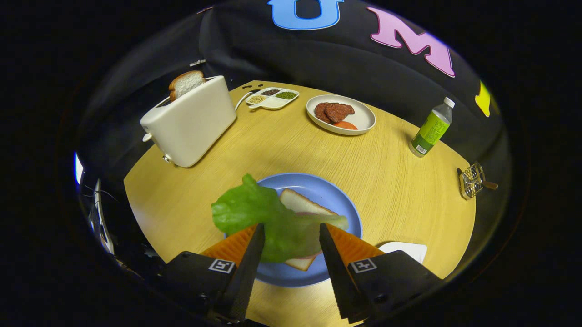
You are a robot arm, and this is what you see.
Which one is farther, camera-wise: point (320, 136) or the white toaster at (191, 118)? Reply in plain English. Of the two, point (320, 136) and the white toaster at (191, 118), the farther is point (320, 136).
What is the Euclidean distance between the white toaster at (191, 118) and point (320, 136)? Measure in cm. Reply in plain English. Taking depth into account, the white toaster at (191, 118) and point (320, 136) are 28.9 cm apart.
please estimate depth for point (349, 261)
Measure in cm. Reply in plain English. The camera sees point (349, 261) at a depth of 7.3 cm.
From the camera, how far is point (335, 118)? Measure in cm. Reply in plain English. Point (335, 118) lies at roughly 34.7 cm from the camera.
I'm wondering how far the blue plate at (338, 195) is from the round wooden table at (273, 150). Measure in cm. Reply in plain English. Straight-line distance, the round wooden table at (273, 150) to the blue plate at (338, 195): 17.8 cm.
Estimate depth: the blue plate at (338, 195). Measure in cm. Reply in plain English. In camera coordinates, the blue plate at (338, 195) has a depth of 22.0 cm.
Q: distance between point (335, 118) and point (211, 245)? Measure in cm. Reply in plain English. Straight-line distance, point (335, 118) to point (211, 245): 41.3 cm.
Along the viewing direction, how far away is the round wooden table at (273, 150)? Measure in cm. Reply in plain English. The camera's distance to the round wooden table at (273, 150) comes out to 31.7 cm.
